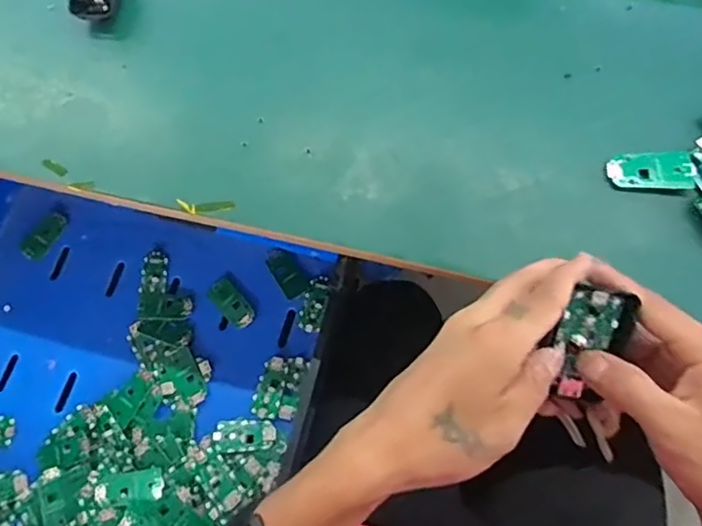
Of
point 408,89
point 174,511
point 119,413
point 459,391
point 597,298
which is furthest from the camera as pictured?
point 119,413

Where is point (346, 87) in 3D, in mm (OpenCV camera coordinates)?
(-4, -158, 496)

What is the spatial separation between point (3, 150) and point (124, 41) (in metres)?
0.146

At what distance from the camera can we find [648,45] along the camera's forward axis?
0.515 metres

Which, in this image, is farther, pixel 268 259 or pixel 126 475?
pixel 268 259

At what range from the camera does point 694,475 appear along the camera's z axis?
0.987ft

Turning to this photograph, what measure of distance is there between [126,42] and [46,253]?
1.016ft

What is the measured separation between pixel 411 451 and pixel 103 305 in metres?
0.501

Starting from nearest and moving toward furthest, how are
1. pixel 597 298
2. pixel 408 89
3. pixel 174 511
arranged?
pixel 597 298 → pixel 408 89 → pixel 174 511

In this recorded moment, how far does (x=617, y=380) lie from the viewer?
32.0 cm

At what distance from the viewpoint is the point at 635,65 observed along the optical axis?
499 millimetres

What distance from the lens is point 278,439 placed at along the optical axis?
1.994 feet

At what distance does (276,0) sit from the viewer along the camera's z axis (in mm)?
492

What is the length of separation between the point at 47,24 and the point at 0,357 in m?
0.380

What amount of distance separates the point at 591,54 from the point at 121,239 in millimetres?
555

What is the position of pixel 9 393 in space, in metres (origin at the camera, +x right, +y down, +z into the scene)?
(-0.385, 0.146, 0.638)

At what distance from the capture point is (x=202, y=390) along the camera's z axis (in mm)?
636

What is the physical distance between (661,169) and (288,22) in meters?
0.337

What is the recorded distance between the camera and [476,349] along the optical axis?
0.943 feet

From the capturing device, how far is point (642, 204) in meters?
0.465

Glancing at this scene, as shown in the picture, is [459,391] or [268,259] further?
[268,259]

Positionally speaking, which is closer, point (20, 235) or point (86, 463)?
point (86, 463)

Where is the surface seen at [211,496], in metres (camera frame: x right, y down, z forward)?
(-0.139, 0.227, 0.576)
